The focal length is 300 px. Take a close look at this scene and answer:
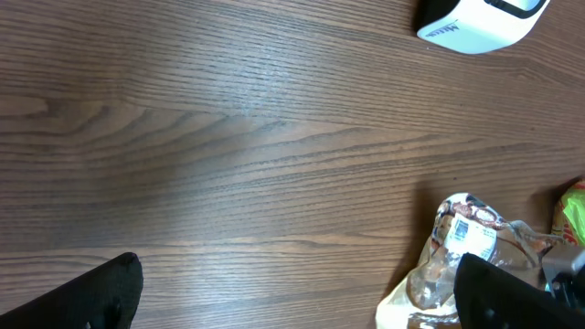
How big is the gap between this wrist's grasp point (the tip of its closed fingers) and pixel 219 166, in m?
0.19

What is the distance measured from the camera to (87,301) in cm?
7.1

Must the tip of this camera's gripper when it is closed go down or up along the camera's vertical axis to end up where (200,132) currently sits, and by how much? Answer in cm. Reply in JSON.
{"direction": "up", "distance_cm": 6.3}

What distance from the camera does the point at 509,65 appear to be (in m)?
0.35

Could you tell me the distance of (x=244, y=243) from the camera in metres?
0.30

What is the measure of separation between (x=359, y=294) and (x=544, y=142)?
0.33 meters

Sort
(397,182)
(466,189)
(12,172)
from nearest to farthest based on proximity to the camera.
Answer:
(12,172) < (397,182) < (466,189)

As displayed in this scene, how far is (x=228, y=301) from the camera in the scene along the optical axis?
0.31m

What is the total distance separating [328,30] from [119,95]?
0.19 m

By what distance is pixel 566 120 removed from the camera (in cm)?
41.1

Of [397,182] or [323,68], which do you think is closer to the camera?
[323,68]

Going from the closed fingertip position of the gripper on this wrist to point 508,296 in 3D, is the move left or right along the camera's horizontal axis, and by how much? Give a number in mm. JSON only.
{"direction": "right", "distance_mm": 51}

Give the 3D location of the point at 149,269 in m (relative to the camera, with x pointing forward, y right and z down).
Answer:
(0.275, -0.135, 0.097)

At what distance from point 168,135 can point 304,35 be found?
149 millimetres

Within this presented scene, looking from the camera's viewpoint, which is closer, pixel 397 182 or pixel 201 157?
pixel 201 157

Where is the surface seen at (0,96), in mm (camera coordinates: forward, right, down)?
(209, -209, -49)

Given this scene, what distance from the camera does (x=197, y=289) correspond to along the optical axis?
29.6 centimetres

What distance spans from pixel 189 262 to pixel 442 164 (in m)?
0.30

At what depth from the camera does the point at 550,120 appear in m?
0.40

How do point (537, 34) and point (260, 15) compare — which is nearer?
point (260, 15)

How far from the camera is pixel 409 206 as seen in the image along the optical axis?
0.36 metres

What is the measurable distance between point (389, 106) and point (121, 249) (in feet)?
0.97

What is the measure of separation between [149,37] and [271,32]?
98 millimetres

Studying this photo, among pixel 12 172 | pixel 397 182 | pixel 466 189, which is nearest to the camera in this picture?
pixel 12 172

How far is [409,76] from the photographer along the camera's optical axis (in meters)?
0.31

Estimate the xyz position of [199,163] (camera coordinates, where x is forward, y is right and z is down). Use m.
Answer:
(0.265, -0.084, -0.002)

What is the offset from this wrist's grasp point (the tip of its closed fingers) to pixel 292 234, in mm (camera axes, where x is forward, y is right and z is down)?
(220, -1, 39)
